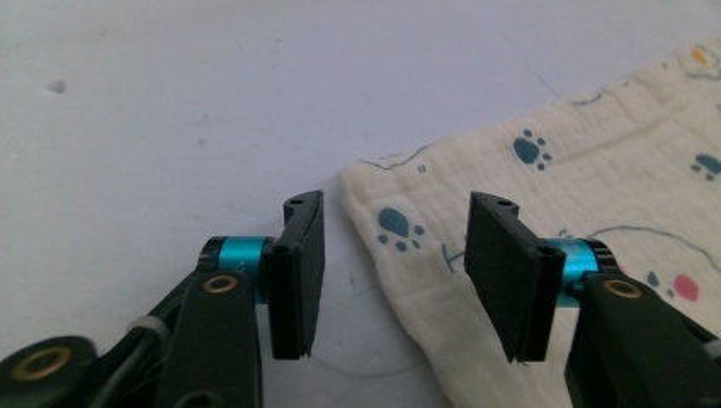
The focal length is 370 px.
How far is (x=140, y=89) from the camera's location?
136 millimetres

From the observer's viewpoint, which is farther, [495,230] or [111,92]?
[111,92]

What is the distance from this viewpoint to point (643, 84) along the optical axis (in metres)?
0.175

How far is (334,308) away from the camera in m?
0.102

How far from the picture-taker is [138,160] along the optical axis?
120mm

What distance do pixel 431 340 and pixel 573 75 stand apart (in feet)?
0.480

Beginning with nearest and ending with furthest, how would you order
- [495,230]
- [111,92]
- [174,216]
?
[495,230] < [174,216] < [111,92]

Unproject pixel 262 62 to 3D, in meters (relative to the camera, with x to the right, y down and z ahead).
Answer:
(-0.040, -0.058, 0.151)

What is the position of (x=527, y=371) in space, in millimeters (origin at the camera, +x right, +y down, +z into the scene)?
(40, 40, 86)

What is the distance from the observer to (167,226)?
0.358 ft

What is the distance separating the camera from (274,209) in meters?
0.116

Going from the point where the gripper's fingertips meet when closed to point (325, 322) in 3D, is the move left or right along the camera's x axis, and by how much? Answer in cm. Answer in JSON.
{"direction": "left", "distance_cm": 2.0}

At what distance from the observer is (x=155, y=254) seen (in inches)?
4.11

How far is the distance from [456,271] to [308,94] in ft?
0.292

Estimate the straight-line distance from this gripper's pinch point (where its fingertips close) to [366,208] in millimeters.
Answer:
12

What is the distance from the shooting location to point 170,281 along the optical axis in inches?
3.98

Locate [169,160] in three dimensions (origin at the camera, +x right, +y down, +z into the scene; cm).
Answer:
(-6.3, -1.4, 12.1)

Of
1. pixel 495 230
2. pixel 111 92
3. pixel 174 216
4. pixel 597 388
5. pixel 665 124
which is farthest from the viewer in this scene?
pixel 665 124

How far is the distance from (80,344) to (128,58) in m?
0.128

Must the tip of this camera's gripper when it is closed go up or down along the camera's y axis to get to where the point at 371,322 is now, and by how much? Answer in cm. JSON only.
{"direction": "down", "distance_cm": 2.6}

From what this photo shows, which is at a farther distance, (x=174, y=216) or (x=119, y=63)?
(x=119, y=63)

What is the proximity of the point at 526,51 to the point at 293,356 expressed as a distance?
0.175 meters

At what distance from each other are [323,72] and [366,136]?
0.038 m

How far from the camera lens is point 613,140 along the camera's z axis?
15.2cm

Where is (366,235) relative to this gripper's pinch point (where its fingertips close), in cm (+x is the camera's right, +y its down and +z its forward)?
(-0.9, 0.4, 0.2)

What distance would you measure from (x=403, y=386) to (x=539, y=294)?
0.153 ft

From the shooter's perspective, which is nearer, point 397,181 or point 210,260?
point 210,260
